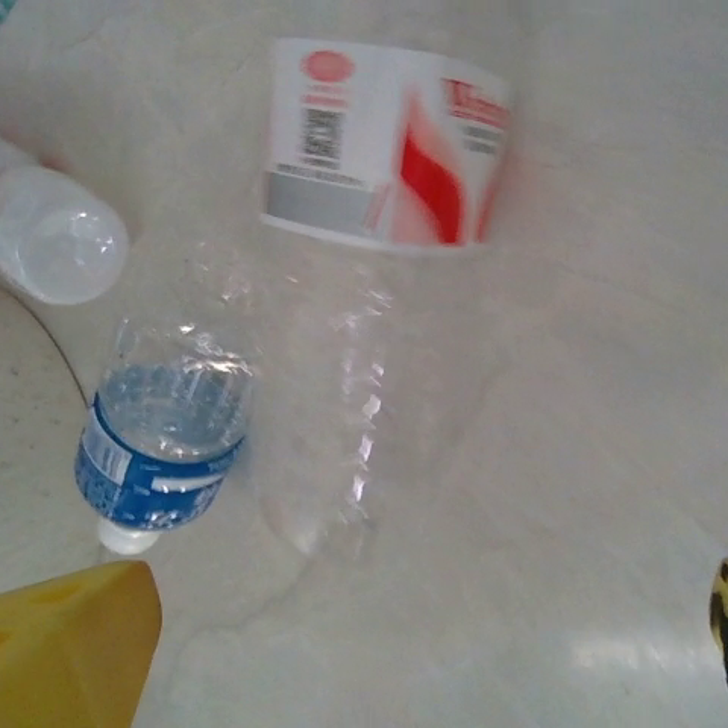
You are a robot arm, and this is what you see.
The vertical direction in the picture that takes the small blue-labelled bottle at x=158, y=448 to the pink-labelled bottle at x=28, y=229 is up.
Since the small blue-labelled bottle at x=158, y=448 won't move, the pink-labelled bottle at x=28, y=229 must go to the right in the image to meet it.
